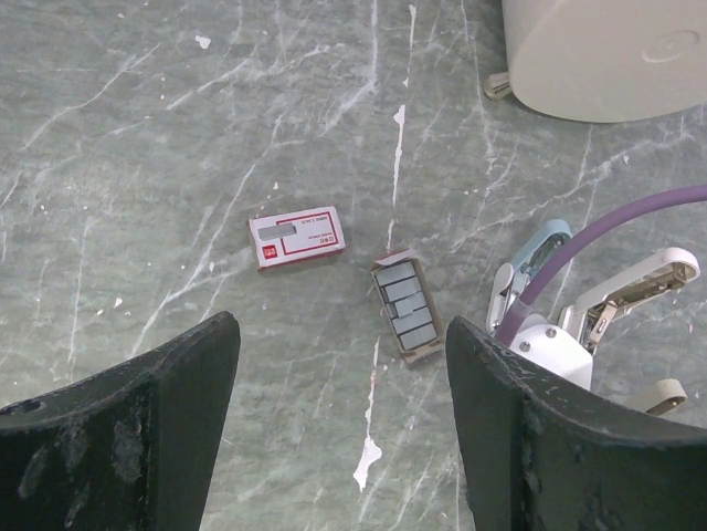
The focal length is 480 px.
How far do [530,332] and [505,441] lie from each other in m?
0.20

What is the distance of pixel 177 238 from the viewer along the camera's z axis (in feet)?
1.16

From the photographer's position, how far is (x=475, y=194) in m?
0.44

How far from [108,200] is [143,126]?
64mm

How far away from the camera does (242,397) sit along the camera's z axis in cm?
34.2

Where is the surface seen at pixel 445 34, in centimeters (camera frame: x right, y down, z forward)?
(9.2, -22.9, 47.2)

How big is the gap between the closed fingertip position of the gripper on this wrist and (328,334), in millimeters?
225

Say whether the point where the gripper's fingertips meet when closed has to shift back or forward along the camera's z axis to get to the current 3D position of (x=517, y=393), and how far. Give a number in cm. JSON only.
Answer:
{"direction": "back", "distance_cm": 6.4}

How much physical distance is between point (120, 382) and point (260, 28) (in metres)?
0.40

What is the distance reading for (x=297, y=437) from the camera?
34.7 cm

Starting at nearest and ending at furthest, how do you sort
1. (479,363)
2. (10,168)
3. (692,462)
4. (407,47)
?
(692,462), (479,363), (10,168), (407,47)

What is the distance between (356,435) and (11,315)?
25.0 cm

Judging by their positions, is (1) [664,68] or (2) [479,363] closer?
(2) [479,363]

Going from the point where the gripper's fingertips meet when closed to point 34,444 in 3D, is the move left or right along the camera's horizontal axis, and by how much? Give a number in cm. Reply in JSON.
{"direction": "left", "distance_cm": 3.4}

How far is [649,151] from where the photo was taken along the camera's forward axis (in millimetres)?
523

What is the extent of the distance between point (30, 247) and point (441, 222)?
0.31 meters

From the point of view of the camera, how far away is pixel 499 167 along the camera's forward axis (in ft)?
1.50

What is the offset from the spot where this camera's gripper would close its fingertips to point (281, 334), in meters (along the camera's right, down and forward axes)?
(-0.050, 0.034, 0.211)

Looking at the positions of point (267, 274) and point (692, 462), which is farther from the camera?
point (267, 274)

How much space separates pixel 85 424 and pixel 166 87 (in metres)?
0.36

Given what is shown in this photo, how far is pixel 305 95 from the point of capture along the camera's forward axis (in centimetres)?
41.1

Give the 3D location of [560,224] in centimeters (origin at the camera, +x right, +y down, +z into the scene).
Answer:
(16.5, -3.3, 37.7)

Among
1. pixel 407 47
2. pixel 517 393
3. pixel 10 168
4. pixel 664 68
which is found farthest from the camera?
pixel 407 47

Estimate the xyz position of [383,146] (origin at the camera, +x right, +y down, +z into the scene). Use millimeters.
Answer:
(27, -105, 423)

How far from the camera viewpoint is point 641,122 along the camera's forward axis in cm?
53.0

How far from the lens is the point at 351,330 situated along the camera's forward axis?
37.7cm

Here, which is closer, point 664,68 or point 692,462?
point 692,462
